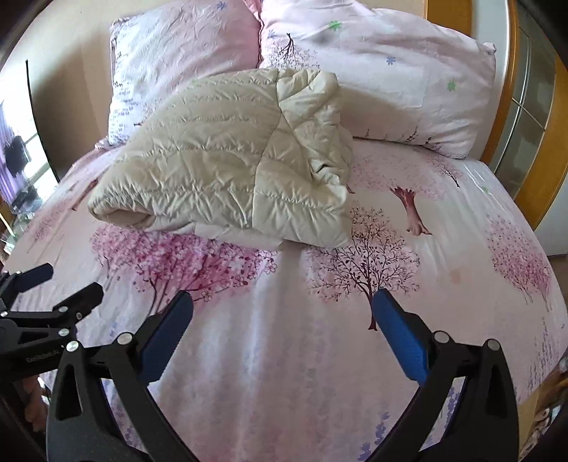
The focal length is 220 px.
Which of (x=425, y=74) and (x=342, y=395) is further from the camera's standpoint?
(x=425, y=74)

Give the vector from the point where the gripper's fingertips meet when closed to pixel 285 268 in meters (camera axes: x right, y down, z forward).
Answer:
(0.004, 0.002, 0.100)

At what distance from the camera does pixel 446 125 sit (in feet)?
1.029

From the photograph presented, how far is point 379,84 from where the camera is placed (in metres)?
0.310

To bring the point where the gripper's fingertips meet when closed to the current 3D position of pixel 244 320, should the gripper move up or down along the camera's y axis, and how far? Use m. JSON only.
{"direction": "down", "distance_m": 0.047}

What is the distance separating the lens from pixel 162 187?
0.574 feet

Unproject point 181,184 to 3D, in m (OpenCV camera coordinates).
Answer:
(-0.088, -0.042, 0.176)

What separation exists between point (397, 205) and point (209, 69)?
0.438 m

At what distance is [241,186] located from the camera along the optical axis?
182 millimetres

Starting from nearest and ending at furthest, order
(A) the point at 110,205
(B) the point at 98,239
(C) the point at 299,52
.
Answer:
(A) the point at 110,205
(B) the point at 98,239
(C) the point at 299,52

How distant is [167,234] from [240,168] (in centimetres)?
13.9

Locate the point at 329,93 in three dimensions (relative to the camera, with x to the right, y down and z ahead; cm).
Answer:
(6.5, -18.5, 24.6)

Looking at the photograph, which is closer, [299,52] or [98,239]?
[98,239]

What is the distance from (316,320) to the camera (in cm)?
19.2

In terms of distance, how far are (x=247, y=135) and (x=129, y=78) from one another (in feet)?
1.577

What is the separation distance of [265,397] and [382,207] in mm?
271

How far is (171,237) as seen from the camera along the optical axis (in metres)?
0.247

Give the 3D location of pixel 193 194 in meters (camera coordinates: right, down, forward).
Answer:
(-0.077, -0.033, 0.178)

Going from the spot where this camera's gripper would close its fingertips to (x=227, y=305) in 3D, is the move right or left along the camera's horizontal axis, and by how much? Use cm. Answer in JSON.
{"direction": "left", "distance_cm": 5.4}

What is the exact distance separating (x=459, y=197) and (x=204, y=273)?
16.87 inches

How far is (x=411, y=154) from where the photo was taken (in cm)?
38.6

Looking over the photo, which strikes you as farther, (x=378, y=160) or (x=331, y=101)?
(x=378, y=160)

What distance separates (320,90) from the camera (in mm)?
245

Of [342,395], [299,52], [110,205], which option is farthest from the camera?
[299,52]

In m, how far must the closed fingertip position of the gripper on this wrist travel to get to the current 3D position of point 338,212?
0.089

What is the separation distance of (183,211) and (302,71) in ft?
0.887

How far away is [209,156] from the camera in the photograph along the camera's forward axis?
0.611 feet
